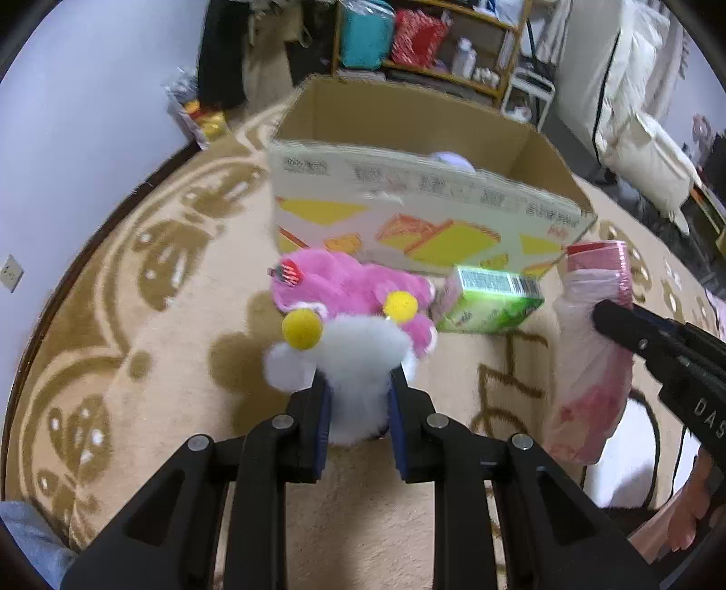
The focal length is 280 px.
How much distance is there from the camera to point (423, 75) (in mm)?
862

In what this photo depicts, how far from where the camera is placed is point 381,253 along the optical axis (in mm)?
214

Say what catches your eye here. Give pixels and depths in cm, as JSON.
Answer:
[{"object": "carpet", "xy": [173, 363], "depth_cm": 16.3}, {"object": "fluffy white toy", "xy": [359, 359], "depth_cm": 9.9}, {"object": "pink plush", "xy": [350, 281], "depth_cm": 17.6}]

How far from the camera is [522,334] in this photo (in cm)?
21.6

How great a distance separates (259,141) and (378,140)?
0.196m

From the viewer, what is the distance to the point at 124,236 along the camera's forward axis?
231 mm

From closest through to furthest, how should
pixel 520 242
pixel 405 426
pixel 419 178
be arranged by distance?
pixel 405 426 < pixel 419 178 < pixel 520 242

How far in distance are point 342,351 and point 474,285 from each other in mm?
111

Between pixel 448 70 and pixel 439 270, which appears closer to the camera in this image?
pixel 439 270

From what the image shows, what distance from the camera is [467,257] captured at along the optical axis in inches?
8.35

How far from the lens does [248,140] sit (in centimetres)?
35.1

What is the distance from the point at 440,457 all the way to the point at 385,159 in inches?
5.45

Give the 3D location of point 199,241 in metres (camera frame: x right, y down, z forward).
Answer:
(-0.151, -0.052, 0.232)

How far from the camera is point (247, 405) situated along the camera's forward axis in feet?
0.520

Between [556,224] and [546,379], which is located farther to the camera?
[546,379]

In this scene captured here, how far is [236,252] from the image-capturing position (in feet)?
0.730

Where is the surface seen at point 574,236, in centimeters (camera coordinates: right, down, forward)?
(17.6, -4.9, 17.6)

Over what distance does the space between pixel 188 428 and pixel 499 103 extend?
4.222ft
